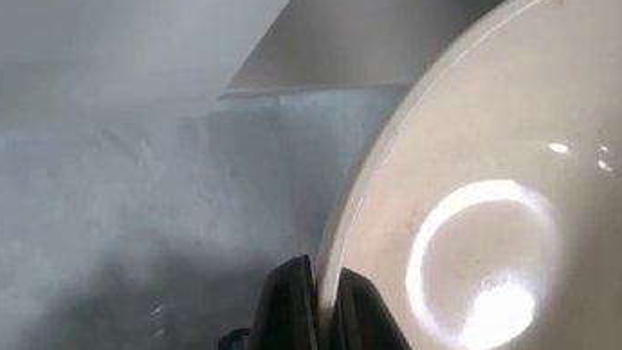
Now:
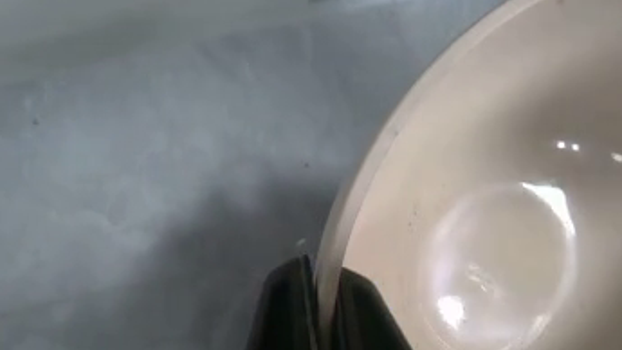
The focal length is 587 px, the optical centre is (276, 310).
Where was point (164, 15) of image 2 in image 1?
[90, 99]
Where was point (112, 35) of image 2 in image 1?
[35, 110]
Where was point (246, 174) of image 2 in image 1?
[141, 247]
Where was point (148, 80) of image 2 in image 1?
[48, 152]
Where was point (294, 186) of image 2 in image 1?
[187, 261]
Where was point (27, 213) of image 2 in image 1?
out of view
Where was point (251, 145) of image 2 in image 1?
[147, 220]
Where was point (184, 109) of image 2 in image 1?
[83, 182]
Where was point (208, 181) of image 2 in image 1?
[103, 252]
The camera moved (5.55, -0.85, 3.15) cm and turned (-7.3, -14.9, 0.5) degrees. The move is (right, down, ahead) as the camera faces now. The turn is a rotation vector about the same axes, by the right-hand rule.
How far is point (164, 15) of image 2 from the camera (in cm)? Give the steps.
In image 1: (90, 99)
Lens distortion: small
Without the rotation = (90, 99) rotated by (7.3, 14.9, -0.5) degrees = (241, 23)
Parallax in x = 241 - 164 = 77 px
Pixels from centre = 241 - 276 = -35 px
Depth = (focal length * move right - pixels from centre * move ahead) / parallax = (587 * 5.55 - (-35) * 3.15) / 77 = (3257.85 - (-110.25)) / 77 = 3368.1 / 77 = 43.7 cm
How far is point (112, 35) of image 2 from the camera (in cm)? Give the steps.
In image 1: (35, 110)
Lens distortion: small
Without the rotation = (35, 110) rotated by (7.3, 14.9, -0.5) degrees = (190, 41)
Parallax in x = 190 - 112 = 78 px
Pixels from centre = 190 - 276 = -86 px
Depth = (focal length * move right - pixels from centre * move ahead) / parallax = (587 * 5.55 - (-86) * 3.15) / 78 = (3257.85 - (-270.9)) / 78 = 3528.75 / 78 = 45.2 cm
